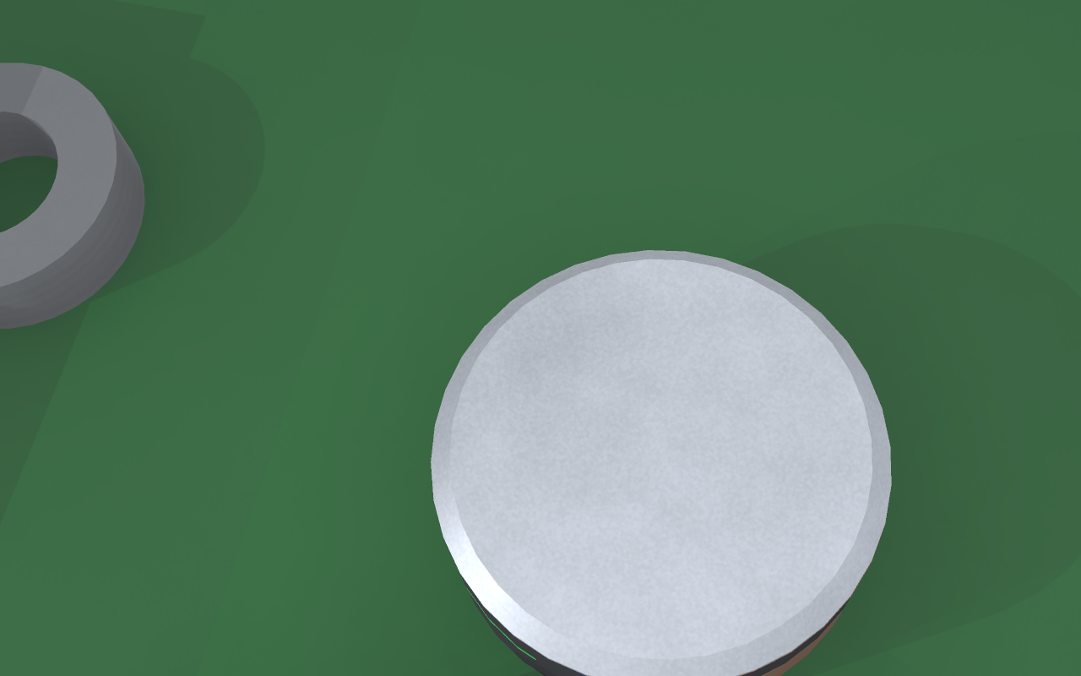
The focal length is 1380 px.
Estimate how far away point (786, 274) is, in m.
0.304
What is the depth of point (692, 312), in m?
0.263
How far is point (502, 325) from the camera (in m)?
0.265
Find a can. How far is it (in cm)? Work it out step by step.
Location: (660, 471)
Edges: (431, 463), (890, 463)
Apparent span = 890 - 431 = 459 px
True span ~ 8.4 cm
Distance from the camera = focal length * true span / apparent span = 1380 * 8.4 / 459 = 25.3 cm
